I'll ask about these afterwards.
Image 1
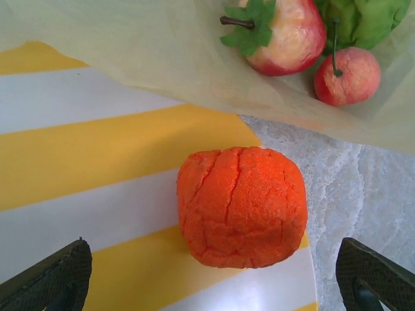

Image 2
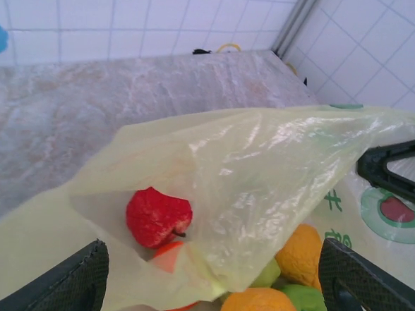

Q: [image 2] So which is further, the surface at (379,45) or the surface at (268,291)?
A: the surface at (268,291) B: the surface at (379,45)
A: B: the surface at (379,45)
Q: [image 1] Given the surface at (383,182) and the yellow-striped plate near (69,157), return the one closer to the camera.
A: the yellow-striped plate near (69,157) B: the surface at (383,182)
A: A: the yellow-striped plate near (69,157)
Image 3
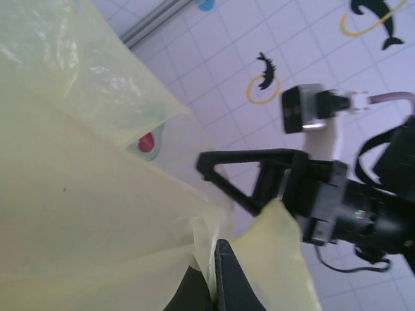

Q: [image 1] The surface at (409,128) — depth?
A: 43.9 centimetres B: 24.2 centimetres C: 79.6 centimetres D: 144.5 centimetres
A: B: 24.2 centimetres
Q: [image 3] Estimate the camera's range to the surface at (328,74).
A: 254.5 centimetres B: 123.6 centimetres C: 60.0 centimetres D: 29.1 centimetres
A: C: 60.0 centimetres
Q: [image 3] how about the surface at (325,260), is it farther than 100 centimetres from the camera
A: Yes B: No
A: B: No
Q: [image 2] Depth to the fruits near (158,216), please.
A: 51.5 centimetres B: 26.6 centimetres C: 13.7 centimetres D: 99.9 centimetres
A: B: 26.6 centimetres
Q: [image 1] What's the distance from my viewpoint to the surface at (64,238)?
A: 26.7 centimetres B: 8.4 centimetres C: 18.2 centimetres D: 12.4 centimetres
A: D: 12.4 centimetres
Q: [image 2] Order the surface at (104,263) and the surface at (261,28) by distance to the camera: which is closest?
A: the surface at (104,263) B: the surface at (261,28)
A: A: the surface at (104,263)
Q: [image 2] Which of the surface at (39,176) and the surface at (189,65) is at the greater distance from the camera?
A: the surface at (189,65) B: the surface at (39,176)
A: A: the surface at (189,65)
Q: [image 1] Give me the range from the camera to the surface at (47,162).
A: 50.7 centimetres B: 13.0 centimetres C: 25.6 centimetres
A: B: 13.0 centimetres
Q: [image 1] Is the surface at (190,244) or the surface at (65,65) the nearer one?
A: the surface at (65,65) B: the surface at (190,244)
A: B: the surface at (190,244)
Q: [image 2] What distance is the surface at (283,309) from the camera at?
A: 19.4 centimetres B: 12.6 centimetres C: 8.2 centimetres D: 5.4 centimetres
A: A: 19.4 centimetres
